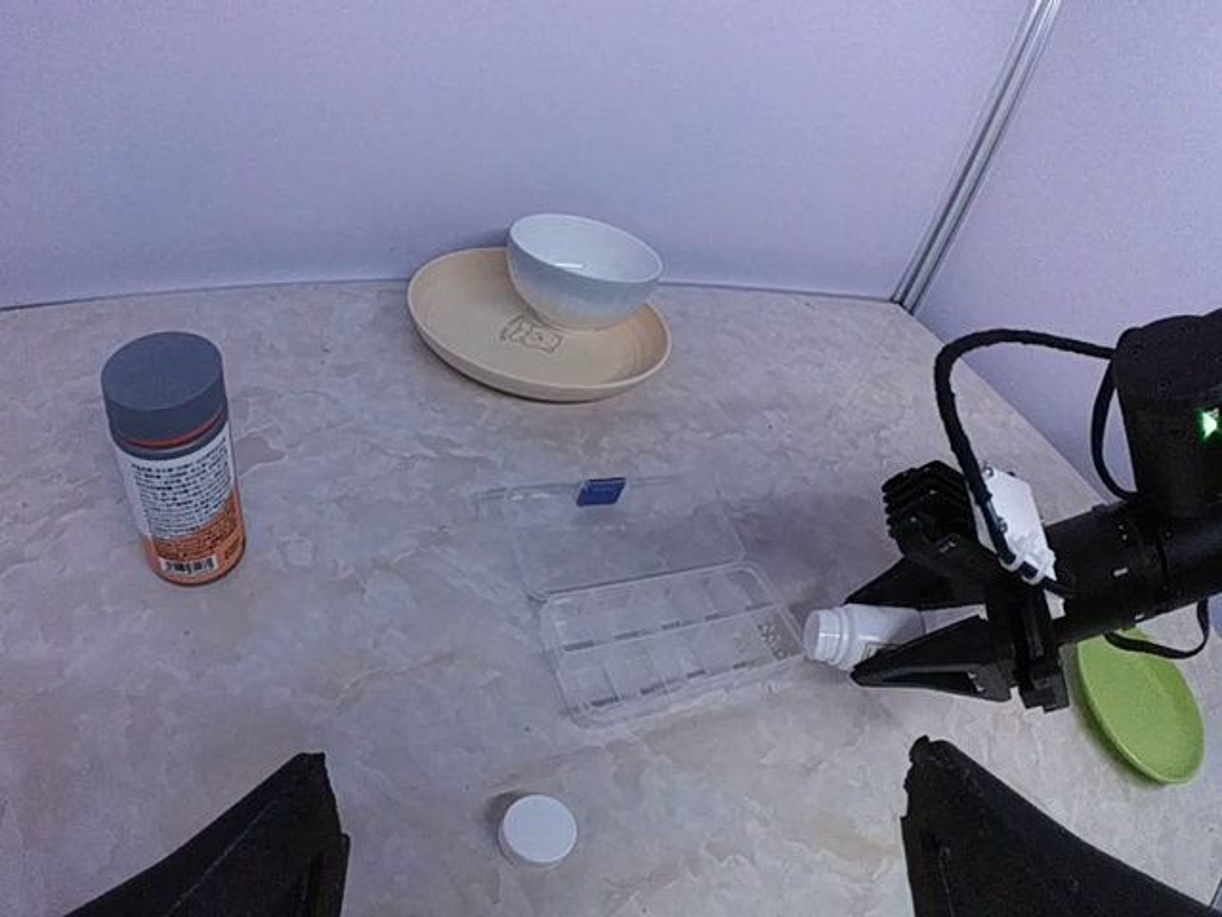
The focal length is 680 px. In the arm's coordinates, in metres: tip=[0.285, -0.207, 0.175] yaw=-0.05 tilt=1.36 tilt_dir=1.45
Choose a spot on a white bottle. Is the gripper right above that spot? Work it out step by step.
White bottle: pixel (846, 635)
Going straight down, the gripper lands: below the picture
Gap right in the picture ≈ 0.150 m
Gap up in the picture ≈ 0.140 m
Picture right, in the arm's axes = (cos(yaw), sin(yaw)) = (cos(-0.05), sin(-0.05)) = (0.999, -0.050)
Picture up, in the arm's axes = (-sin(yaw), cos(yaw)) = (0.050, 0.999)
Move = gap right * picture right + gap up * picture up = 0.150 * (0.999, -0.050) + 0.140 * (0.050, 0.999) = (0.157, 0.132) m
Target = tip + move = (0.285, -0.207) + (0.157, 0.132) = (0.442, -0.075) m
Length of the move = sqrt(0.157^2 + 0.132^2) = 0.205 m
Lined up (within 0.02 m)? 0.205 >= 0.02, so no
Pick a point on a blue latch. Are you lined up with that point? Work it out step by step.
Blue latch: pixel (600, 491)
Going straight down, the gripper lands: below the picture
Gap right in the picture ≈ 0.037 m
Gap up in the picture ≈ 0.245 m
Picture right, in the arm's axes = (cos(yaw), sin(yaw)) = (cos(-0.05), sin(-0.05)) = (0.999, -0.050)
Picture up, in the arm's axes = (-sin(yaw), cos(yaw)) = (0.050, 0.999)
Move = gap right * picture right + gap up * picture up = 0.037 * (0.999, -0.050) + 0.245 * (0.050, 0.999) = (0.049, 0.243) m
Target = tip + move = (0.285, -0.207) + (0.049, 0.243) = (0.334, 0.036) m
Length of the move = sqrt(0.049^2 + 0.243^2) = 0.248 m
Lined up (within 0.02 m)? 0.248 >= 0.02, so no
